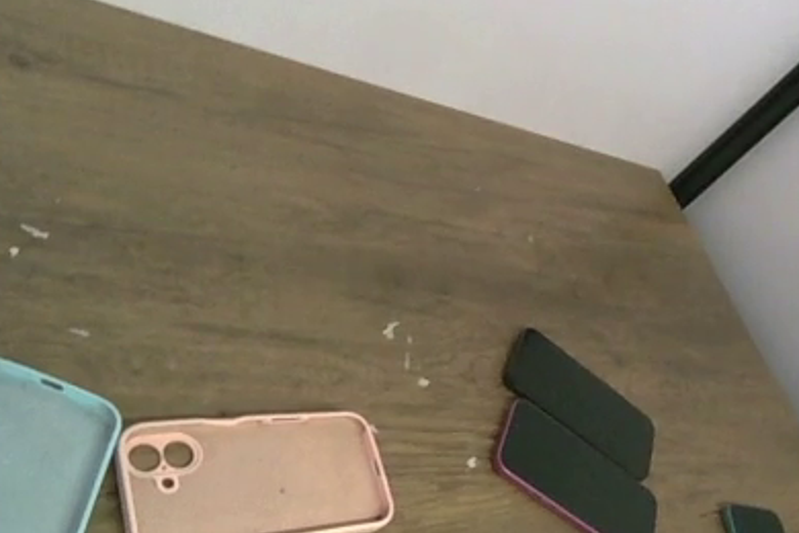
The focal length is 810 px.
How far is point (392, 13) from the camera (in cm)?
70.7
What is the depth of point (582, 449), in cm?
62.2
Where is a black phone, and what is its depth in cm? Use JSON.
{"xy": [541, 374], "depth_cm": 64.6}
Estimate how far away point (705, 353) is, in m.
0.836
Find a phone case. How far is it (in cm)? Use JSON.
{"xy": [240, 486], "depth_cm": 44.2}
